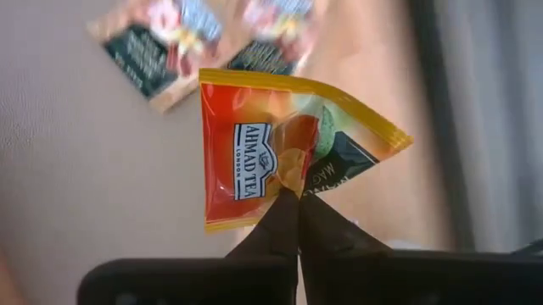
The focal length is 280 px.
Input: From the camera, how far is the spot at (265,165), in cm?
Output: 9.7 cm.
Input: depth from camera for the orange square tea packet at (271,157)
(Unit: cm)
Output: 9.6 cm.
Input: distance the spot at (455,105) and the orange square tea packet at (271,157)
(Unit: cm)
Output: 18.7 cm.
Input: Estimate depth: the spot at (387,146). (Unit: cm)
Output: 8.8 cm.
